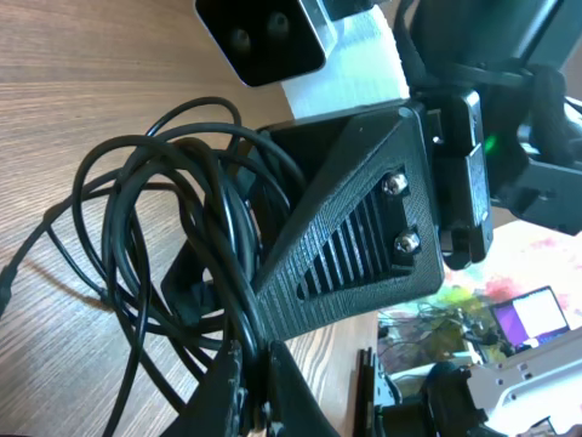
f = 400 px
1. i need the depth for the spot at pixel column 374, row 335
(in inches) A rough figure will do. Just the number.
29
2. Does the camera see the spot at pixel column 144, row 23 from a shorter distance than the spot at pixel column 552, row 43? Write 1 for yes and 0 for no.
0
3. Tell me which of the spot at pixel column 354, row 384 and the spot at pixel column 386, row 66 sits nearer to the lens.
spot at pixel column 386, row 66
